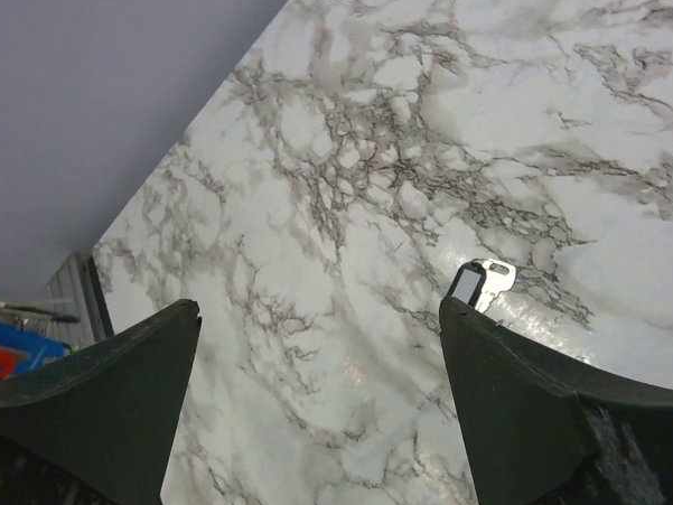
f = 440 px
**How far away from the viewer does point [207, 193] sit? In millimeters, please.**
545 mm.

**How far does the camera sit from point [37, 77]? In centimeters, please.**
53.2 cm.

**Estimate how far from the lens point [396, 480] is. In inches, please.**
11.9 in.

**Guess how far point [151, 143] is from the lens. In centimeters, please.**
65.4 cm.

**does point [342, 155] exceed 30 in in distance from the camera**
No.

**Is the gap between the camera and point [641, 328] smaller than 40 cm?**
Yes.

